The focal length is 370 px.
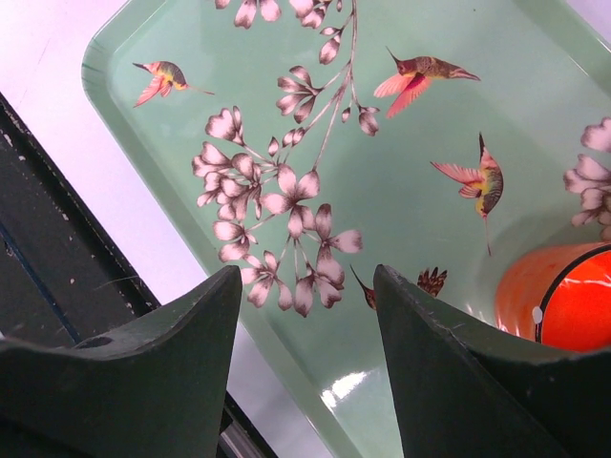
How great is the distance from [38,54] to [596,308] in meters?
0.505

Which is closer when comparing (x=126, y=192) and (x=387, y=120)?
(x=387, y=120)

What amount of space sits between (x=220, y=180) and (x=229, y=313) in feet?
0.627

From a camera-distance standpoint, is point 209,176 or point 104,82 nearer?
point 209,176

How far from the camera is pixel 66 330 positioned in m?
0.324

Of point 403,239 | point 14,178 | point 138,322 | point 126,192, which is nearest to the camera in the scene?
point 138,322

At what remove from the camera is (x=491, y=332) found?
8.2cm

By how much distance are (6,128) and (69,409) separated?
419mm

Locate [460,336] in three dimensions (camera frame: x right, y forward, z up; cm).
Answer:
(3.2, 7.9, -2.2)

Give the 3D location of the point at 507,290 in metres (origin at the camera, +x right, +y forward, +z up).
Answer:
(0.121, 0.226, -0.036)

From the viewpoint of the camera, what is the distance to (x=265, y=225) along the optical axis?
0.952ft

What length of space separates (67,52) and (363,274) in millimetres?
339

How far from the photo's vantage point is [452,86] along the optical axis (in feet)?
0.868

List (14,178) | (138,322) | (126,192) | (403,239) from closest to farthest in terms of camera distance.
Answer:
(138,322) < (403,239) < (126,192) < (14,178)

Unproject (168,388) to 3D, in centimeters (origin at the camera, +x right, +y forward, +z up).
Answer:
(-2.8, 7.4, -3.1)

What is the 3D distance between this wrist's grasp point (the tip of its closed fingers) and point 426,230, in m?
0.143

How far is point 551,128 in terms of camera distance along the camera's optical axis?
25.0cm

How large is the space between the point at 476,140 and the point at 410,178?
0.052 m

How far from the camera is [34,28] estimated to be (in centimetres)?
35.3

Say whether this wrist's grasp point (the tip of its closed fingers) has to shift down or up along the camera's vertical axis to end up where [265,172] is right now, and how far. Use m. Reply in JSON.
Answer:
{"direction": "up", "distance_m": 0.063}

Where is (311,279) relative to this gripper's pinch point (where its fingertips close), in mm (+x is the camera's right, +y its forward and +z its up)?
(3, 131, -19)

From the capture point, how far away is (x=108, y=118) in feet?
1.032

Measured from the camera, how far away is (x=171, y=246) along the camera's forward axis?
0.311 meters

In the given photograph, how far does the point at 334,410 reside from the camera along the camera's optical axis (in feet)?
0.899

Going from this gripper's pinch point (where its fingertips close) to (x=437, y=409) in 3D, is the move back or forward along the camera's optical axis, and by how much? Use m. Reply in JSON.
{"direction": "back", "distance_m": 0.070}

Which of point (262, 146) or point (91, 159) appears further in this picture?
point (91, 159)

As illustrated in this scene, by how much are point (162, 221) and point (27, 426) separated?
0.289 meters
